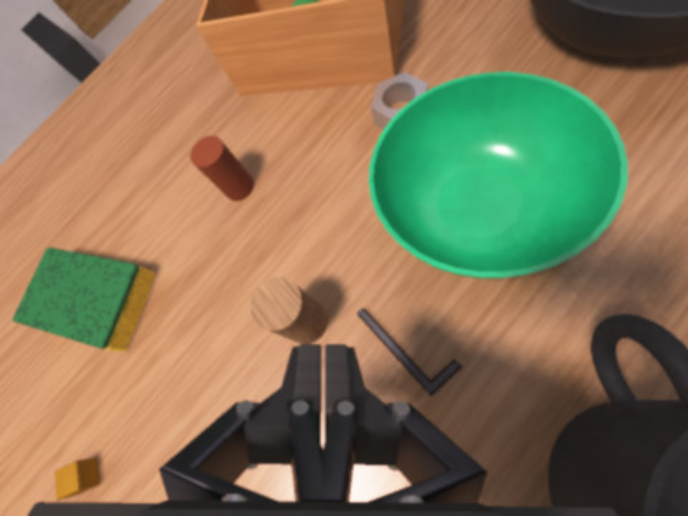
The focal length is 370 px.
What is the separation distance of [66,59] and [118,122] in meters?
1.580

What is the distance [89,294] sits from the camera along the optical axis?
27.9 cm

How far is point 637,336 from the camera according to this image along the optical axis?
0.148 meters

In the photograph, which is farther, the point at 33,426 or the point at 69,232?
the point at 69,232

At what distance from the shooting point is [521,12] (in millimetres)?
310

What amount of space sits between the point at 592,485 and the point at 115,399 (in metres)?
0.295

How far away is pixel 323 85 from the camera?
328 mm

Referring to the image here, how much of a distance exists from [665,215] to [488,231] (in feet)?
0.322

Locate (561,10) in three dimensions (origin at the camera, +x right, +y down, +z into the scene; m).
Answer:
(0.131, -0.150, 0.236)

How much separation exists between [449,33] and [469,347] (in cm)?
25.8

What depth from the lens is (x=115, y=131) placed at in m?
0.378

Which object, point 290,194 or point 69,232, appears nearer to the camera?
point 290,194

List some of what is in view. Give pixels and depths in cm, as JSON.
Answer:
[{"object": "hex key", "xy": [407, 361], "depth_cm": 23.1}, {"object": "mug", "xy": [654, 436], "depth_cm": 12.8}, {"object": "cylinder", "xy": [288, 311], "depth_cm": 20.5}, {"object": "nut", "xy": [394, 95], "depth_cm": 29.9}, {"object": "bowl", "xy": [498, 175], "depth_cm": 26.2}, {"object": "sponge", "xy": [85, 298], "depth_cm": 27.9}]

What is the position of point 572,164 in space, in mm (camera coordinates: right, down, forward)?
(137, -57, 235)

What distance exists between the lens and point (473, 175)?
266 mm

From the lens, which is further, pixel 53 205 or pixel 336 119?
pixel 53 205

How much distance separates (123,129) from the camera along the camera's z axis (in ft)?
1.232

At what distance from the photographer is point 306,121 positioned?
32.3 centimetres
